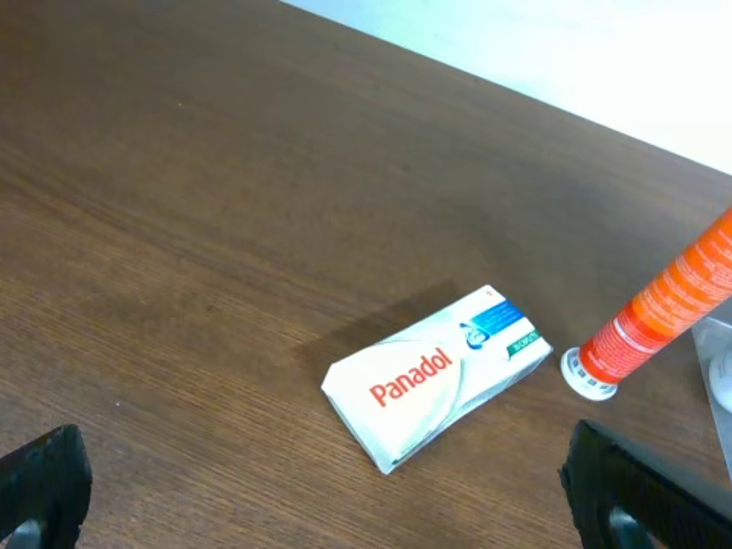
Operator: how wide is the white-and-blue Panadol carton, more than 0.088 meters? (Y/N)
Robot: N
